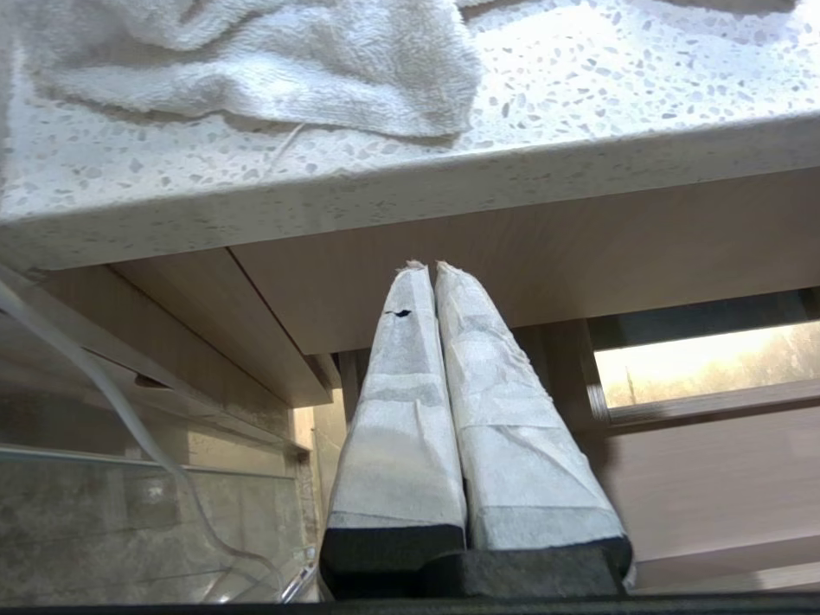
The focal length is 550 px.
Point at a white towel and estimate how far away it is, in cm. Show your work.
Location: (357, 60)
Edges: (30, 64), (479, 64)
Apparent size = 479 - 30 = 449 px
Real size ≈ 12.5 cm
Distance = focal length * real size / apparent size = 550 * 12.5 / 449 = 15.3 cm
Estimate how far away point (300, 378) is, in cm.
54.3
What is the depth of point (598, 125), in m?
0.158
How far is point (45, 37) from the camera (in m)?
0.145
